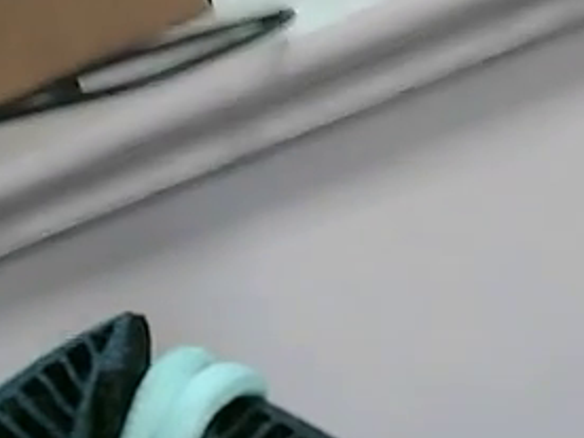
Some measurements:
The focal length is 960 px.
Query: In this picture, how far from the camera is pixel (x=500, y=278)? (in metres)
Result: approx. 0.347 meters
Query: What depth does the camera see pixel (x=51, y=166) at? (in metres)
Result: approx. 0.353 meters
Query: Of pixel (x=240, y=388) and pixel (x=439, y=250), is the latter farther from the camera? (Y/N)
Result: Y
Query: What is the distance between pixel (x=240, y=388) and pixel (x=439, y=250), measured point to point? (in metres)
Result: approx. 0.236 meters
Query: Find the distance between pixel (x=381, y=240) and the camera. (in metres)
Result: approx. 0.346 meters
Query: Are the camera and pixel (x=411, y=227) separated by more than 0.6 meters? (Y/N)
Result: N
